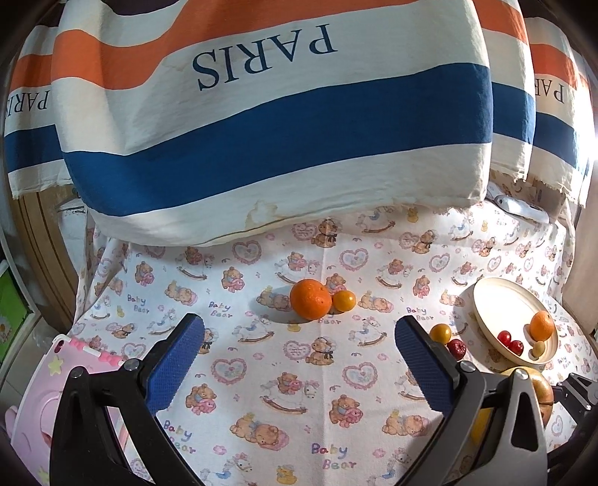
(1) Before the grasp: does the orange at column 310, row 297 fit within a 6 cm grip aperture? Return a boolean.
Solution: True
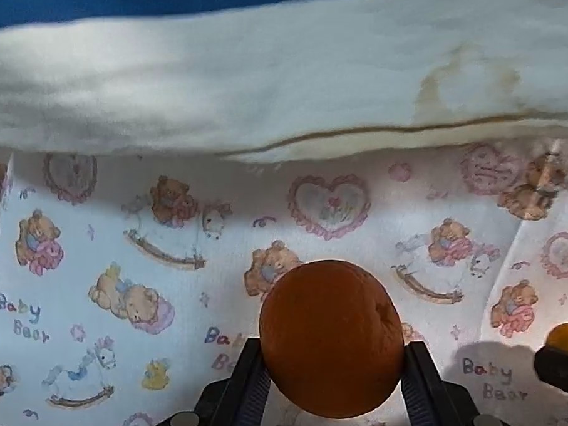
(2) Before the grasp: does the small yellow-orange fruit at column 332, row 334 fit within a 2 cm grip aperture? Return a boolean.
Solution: False
